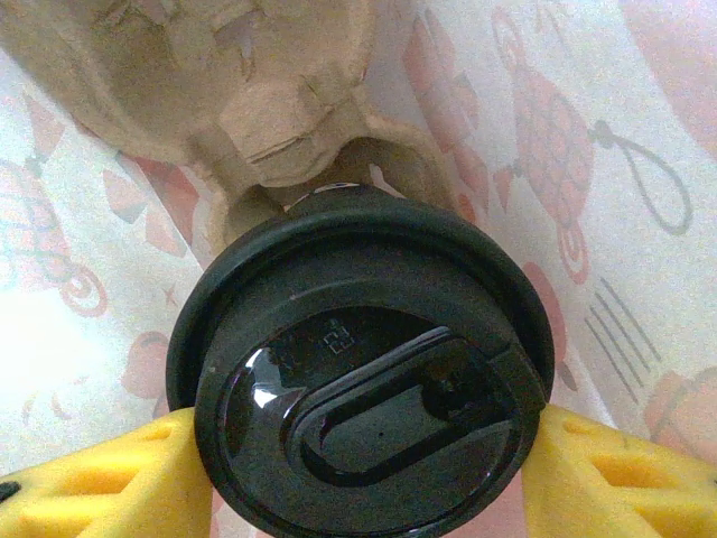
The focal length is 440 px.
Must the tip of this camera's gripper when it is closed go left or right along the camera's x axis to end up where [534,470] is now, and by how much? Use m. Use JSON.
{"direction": "right", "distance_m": 0.028}

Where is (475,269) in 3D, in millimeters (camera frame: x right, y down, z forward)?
(23, 0, 89)

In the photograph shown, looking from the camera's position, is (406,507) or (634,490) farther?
(406,507)

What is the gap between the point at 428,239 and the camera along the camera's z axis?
0.086 m

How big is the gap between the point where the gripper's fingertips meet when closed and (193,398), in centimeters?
3.9

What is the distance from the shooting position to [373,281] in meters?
0.074

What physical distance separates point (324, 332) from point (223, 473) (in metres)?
0.036

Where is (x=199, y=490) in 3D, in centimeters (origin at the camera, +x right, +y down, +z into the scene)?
(-2.7, 3.8, 7.4)

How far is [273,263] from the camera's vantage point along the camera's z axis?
87 mm

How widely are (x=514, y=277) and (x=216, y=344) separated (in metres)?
0.060

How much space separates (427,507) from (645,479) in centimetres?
4.2

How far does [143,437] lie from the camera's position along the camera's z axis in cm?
7.9

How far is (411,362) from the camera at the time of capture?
7.8 centimetres

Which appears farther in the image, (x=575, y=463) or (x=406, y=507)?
(x=406, y=507)

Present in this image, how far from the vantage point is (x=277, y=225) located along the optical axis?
0.282 ft

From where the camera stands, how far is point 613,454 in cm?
7.1

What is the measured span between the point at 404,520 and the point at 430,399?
31 millimetres

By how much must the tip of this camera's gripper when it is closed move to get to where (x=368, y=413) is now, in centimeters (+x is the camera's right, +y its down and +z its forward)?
(0.0, -0.9, -1.2)

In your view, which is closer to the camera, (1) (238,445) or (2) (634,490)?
(2) (634,490)

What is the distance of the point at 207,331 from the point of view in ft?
0.303

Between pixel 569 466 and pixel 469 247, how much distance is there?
1.62 inches

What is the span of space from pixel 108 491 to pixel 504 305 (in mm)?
81

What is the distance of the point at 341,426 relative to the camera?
82mm

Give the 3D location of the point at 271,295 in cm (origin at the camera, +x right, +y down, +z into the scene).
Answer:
(-1.6, 0.5, 7.8)
